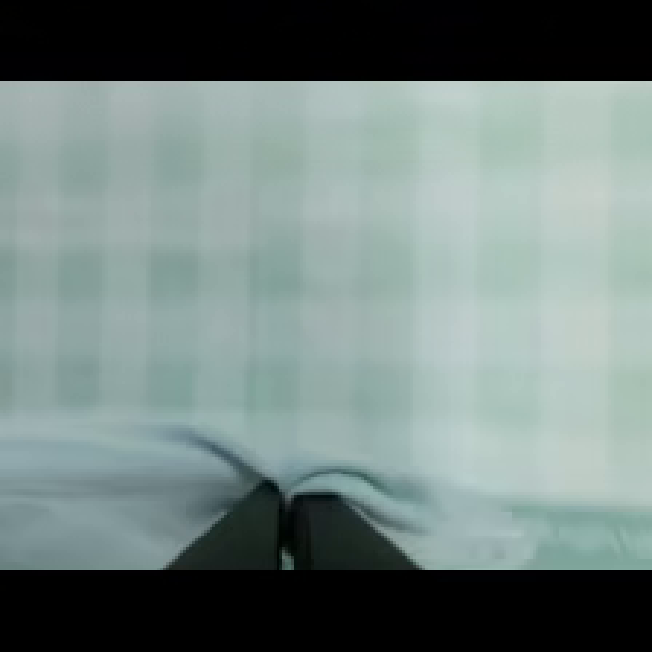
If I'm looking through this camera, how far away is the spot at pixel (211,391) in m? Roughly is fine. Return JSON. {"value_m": 0.49}
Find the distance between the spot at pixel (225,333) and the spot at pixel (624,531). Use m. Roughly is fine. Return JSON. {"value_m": 0.29}
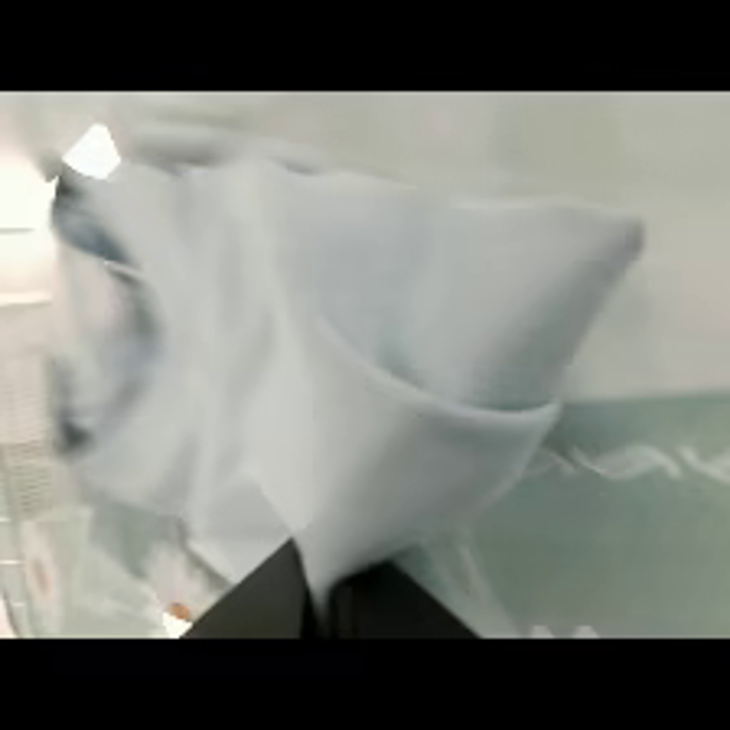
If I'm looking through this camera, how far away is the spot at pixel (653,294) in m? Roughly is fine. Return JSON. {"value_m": 0.19}
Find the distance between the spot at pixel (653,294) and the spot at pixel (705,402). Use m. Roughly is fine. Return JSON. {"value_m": 0.03}
